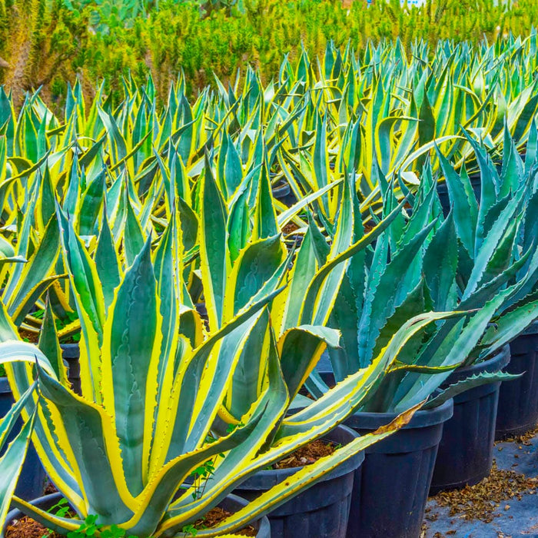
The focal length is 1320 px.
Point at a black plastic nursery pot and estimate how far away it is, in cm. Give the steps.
Position in the image: (469, 430)
Edge pixels: (453, 488), (506, 345)
Size in pixels = sqrt((506 - 453)**2 + (488 - 345)**2) = 153 px
True size ~ 37.1 cm
Depth = focal length * true size / size in pixels = 1320 * 37.1 / 153 = 320.1 cm
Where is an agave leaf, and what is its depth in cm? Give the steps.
Position in the image: (469, 386)
Edge pixels: (423, 406), (522, 373)
Size in pixels = sqrt((522 - 423)**2 + (406 - 373)**2) = 104 px
True size ~ 22.8 cm
Depth = focal length * true size / size in pixels = 1320 * 22.8 / 104 = 289.4 cm
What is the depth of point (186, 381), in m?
2.334
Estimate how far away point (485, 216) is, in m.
3.249
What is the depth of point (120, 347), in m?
2.262
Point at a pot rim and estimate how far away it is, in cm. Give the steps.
Position in the image: (291, 470)
Edge pixels: (236, 487), (362, 450)
Size in pixels = sqrt((362 - 236)**2 + (487 - 450)**2) = 131 px
True size ~ 25.3 cm
Depth = focal length * true size / size in pixels = 1320 * 25.3 / 131 = 254.9 cm
